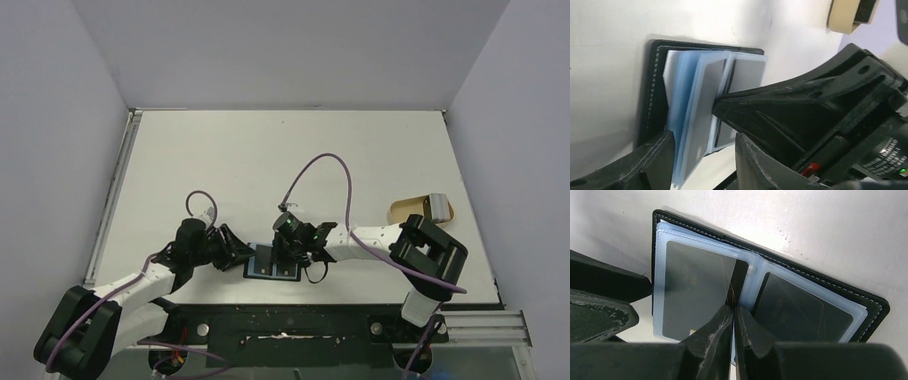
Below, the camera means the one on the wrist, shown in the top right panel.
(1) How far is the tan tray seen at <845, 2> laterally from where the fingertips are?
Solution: For the tan tray seen at <845, 2>: 24.6 centimetres right.
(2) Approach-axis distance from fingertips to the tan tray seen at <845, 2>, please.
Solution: Approx. 33.7 centimetres.
